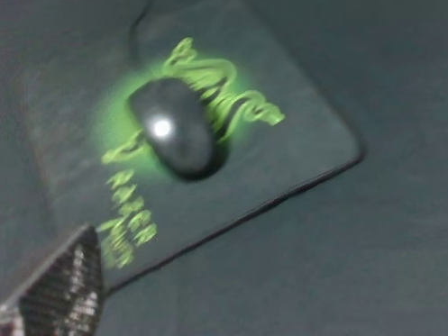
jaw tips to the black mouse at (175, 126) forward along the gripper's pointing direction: 30.6 centimeters
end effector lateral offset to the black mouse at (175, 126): left by 8.5 centimeters
